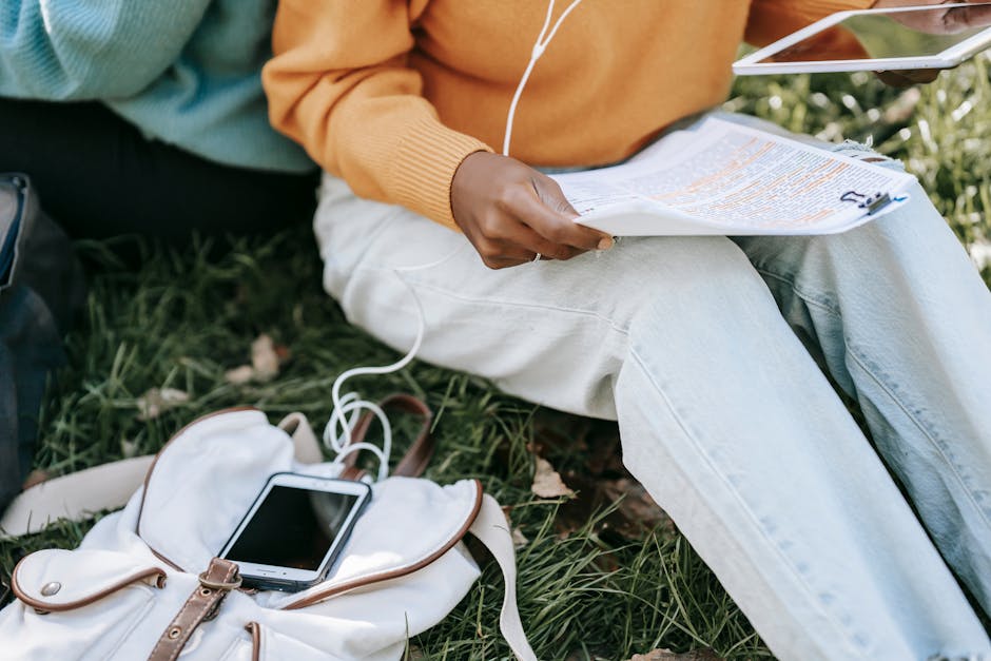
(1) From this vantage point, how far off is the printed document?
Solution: about 1090 mm
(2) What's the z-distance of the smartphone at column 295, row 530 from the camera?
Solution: about 1152 mm
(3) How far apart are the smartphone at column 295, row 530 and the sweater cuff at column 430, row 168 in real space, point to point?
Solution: about 305 mm
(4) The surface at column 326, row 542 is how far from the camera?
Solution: about 1154 mm
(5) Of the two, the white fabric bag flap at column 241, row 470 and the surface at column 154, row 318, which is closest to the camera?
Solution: the white fabric bag flap at column 241, row 470
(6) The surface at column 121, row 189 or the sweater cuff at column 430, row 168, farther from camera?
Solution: the surface at column 121, row 189
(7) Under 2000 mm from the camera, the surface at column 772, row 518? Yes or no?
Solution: yes
